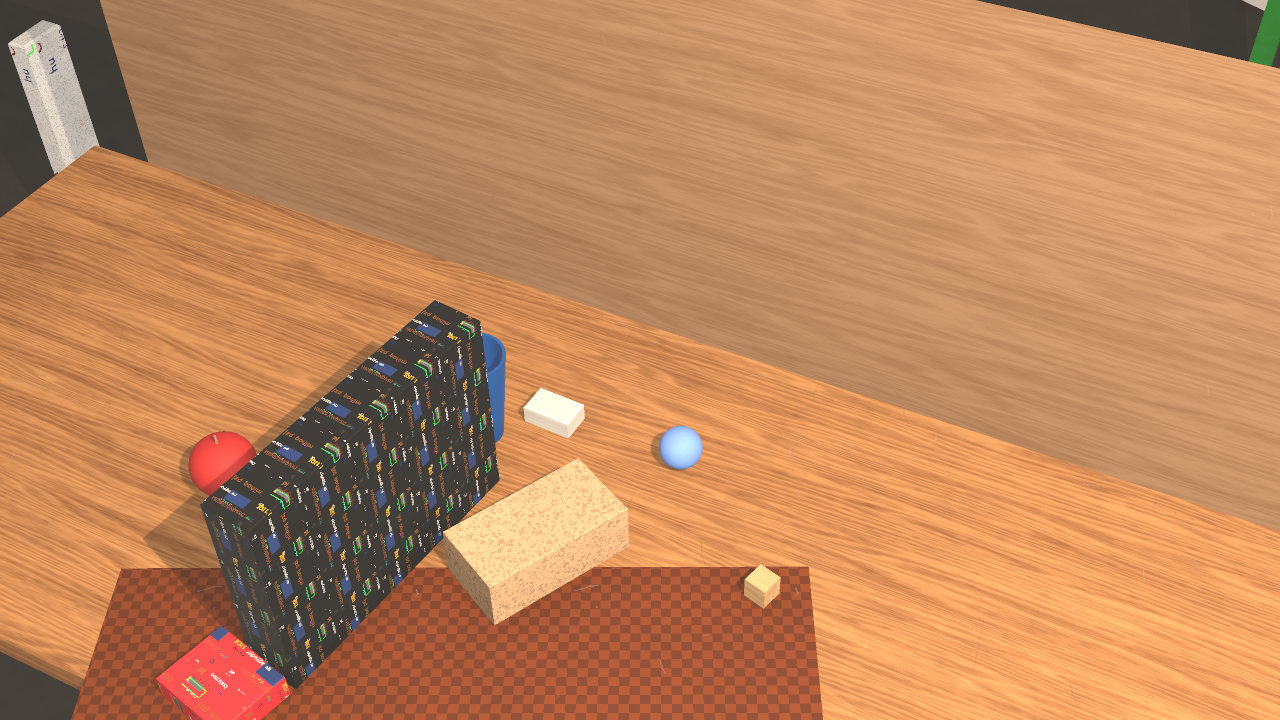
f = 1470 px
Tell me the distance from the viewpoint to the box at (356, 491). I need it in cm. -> 123 cm
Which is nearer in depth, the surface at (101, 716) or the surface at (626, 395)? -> the surface at (101, 716)
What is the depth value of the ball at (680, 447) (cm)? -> 142 cm
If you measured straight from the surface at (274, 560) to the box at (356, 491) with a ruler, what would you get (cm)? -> 10 cm
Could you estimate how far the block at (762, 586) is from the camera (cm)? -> 131 cm
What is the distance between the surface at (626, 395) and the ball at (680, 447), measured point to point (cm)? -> 13 cm
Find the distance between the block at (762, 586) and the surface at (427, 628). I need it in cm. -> 30 cm
